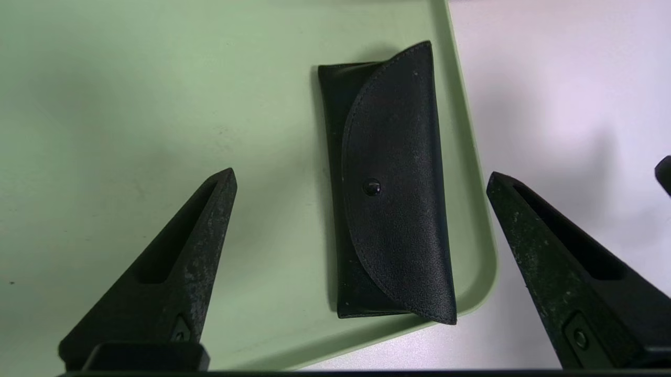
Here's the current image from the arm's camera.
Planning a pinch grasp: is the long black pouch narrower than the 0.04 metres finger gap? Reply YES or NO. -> NO
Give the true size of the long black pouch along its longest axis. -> ~0.154 metres
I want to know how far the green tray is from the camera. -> ~0.201 metres
